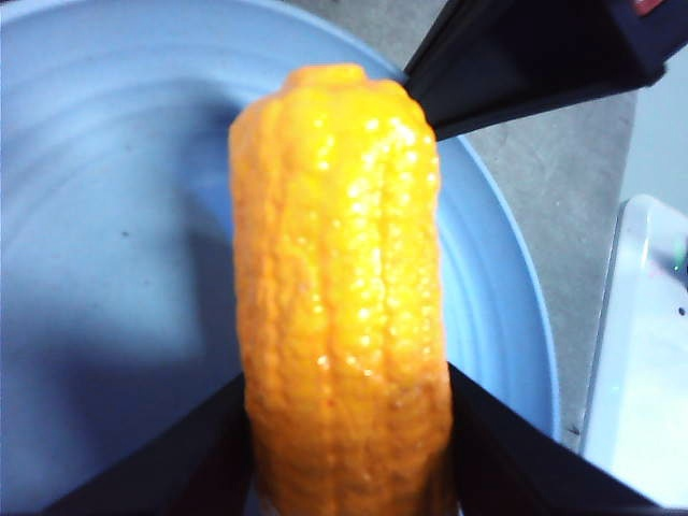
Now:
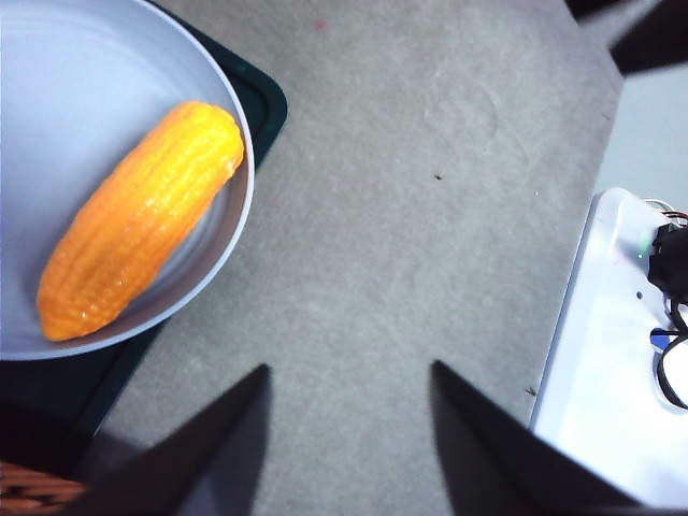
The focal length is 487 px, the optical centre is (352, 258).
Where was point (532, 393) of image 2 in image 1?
[575, 432]
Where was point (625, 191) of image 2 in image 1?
[651, 198]
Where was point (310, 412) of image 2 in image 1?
hidden
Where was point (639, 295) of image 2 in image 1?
[681, 311]
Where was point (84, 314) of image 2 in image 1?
hidden
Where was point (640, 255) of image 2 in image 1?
[676, 266]
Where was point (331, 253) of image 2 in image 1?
hidden
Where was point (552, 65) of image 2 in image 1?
hidden
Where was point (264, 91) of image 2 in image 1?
hidden
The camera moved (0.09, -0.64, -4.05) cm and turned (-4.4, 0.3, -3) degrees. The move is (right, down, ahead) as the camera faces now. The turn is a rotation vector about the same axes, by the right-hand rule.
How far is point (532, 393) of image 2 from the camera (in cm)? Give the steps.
Same point in image 1: (575, 432)
Lens distortion: small
Corrected for the turn = (575, 432) rotated by (4.4, -0.3, 3) degrees = (558, 401)
Shift in x = 558 − 532 = 26 px
Pixels from centre = 558 − 352 = 206 px
Depth = (focal length × move right − pixels from centre × move ahead) ÷ shift = (487 × 0.09 − 206 × (-4.05)) ÷ 26 = (43.83 − (-834.3)) ÷ 26 = 878.13 ÷ 26 = 33.8 cm
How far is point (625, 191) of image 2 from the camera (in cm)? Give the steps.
Same point in image 1: (651, 198)
Lens distortion: small
Corrected for the turn = (651, 198) rotated by (4.4, -0.3, 3) degrees = (655, 176)
Shift in x = 655 − 625 = 30 px
Pixels from centre = 655 − 352 = 303 px
Depth = (focal length × move right − pixels from centre × move ahead) ÷ shift = (487 × 0.09 − 303 × (-4.05)) ÷ 30 = (43.83 − (-1227.15)) ÷ 30 = 1270.98 ÷ 30 = 42.4 cm
